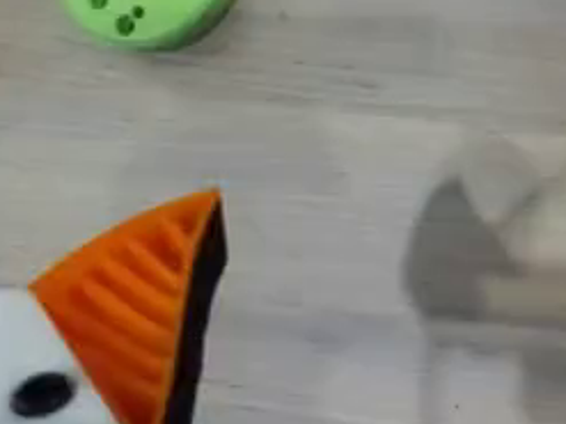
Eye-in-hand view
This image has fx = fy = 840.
- Can you tell how far point x=507, y=296 is from the camera, in centimetres? Round it. Say it as you would aloud.
- thirty-eight centimetres
- Please tell me the depth of point x=409, y=354 as seen from the camera. Give it in centimetres. Round it. Say it as you would aloud.
- thirty-nine centimetres
- Distance of point x=409, y=354 relative to point x=349, y=344, in centimetres? Round it. Say it as you would aloud.
- three centimetres
